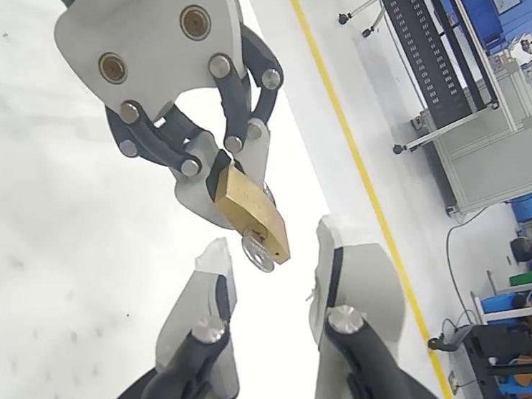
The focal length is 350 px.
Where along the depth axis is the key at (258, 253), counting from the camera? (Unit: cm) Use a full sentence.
The z-distance from the camera to the key at (258, 253) is 17.8 centimeters.
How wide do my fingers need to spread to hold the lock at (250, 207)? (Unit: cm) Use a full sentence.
For the lock at (250, 207), the width is 2.4 centimeters.
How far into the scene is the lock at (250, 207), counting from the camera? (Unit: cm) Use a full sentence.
From where the picture was taken, the lock at (250, 207) is about 16.0 centimeters away.
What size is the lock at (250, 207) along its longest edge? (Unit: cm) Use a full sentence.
Taking its longest dimension, the lock at (250, 207) measures about 5.0 centimeters.
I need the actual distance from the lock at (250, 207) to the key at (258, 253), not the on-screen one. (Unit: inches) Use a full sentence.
The estimated distance from the key at (258, 253) to the lock at (250, 207) is 1.1 inches.
